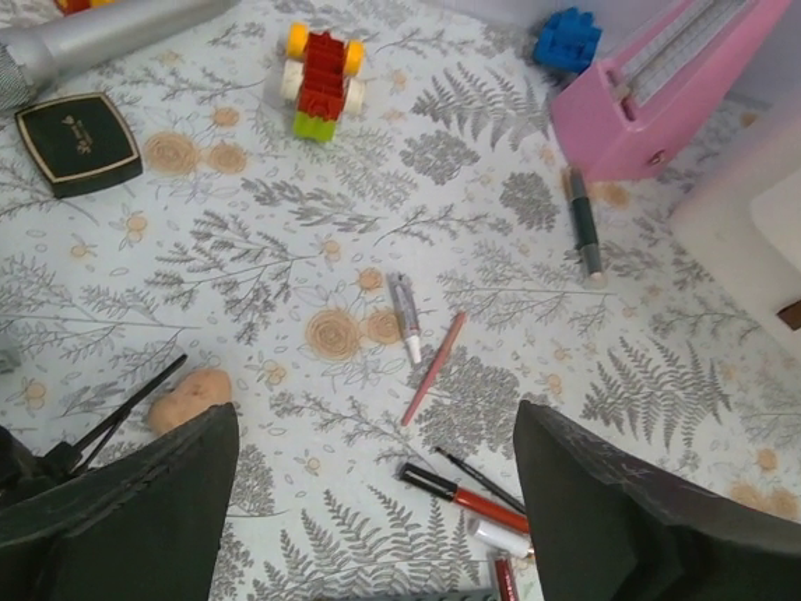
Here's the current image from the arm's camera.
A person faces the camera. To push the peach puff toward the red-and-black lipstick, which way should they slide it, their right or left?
left
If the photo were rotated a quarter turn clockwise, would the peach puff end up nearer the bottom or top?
top
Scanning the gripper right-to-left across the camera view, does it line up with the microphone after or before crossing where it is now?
after
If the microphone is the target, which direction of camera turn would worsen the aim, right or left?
right
